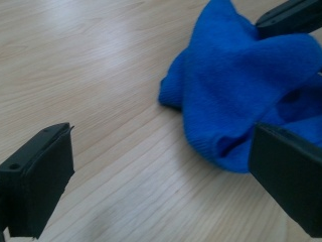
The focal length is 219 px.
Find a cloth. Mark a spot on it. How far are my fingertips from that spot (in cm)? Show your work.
Where the fingertips would meet: pixel (155, 135), depth: about 11.4 cm
Cloth: pixel (246, 86), depth: about 15.3 cm
Ahead = object depth - fingertip depth = 15.3 - 11.4 = 3.9 cm
Right of the fingertips: about 6.7 cm
Down from the fingertips: about -3.2 cm
Distance = sqrt(ahead^2 + right^2 + down^2) = sqrt(3.9^2 + 6.7^2 + (-3.2)^2) = 8.4 cm
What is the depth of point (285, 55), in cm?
14.0
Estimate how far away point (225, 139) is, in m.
0.142
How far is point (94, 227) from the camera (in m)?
0.131
